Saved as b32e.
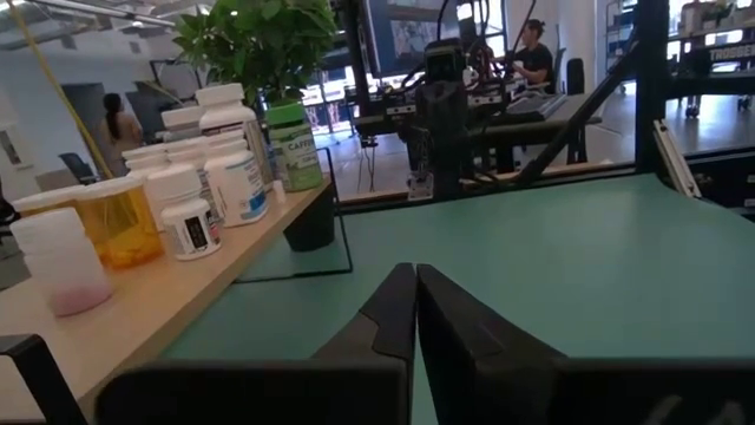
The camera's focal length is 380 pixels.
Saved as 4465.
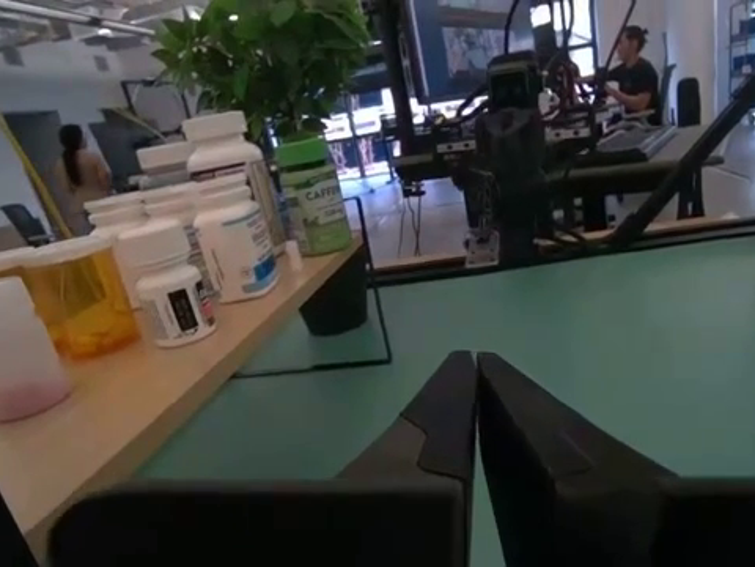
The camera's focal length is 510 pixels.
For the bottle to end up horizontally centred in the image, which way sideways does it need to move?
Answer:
right
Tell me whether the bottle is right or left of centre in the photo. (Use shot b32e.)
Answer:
left
